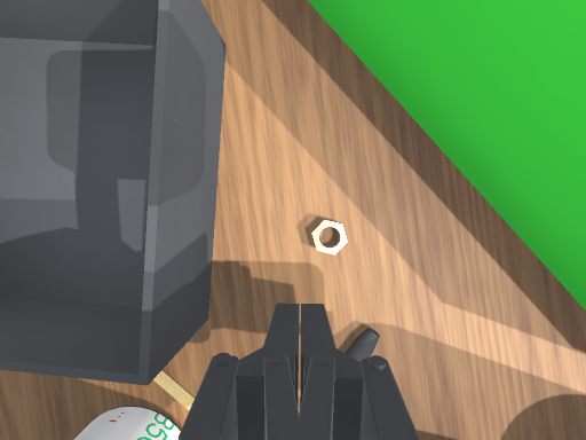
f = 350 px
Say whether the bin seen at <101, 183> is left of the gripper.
Yes.

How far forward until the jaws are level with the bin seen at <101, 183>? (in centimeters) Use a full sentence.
In the gripper's forward direction, the gap from the tips to the bin seen at <101, 183> measures 2.2 cm.

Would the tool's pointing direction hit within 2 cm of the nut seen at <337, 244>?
No.

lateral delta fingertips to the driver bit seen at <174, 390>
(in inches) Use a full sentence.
The lateral move that lines the hand up with the driver bit seen at <174, 390> is 2.1 in left.

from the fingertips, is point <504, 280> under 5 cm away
No.

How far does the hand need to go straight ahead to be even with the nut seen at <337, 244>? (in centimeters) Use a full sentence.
The approach depth from the fingertips to the nut seen at <337, 244> is about 1.1 cm.

